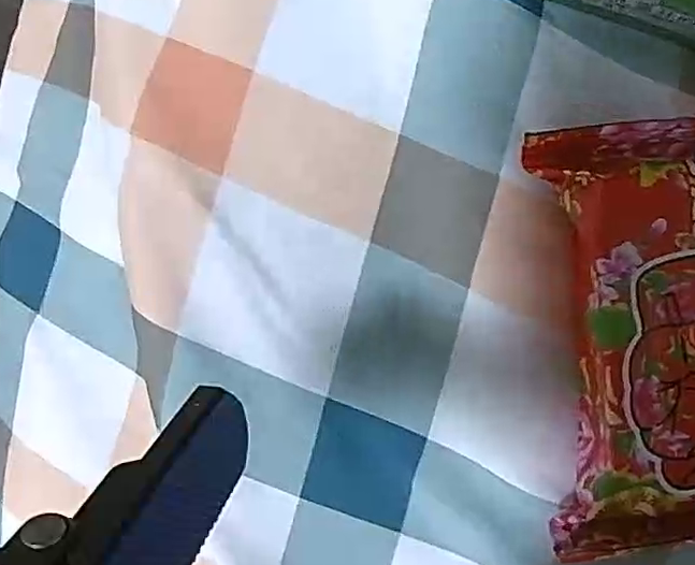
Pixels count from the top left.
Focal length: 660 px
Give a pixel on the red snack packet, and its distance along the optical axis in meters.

<689, 331>, 0.133 m

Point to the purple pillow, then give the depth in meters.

I don't see a purple pillow.

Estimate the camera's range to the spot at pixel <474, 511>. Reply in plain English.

Its depth is about 0.158 m.

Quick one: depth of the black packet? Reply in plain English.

I can't find the black packet in this picture.

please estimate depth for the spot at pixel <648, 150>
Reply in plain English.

Roughly 0.134 m from the viewpoint.

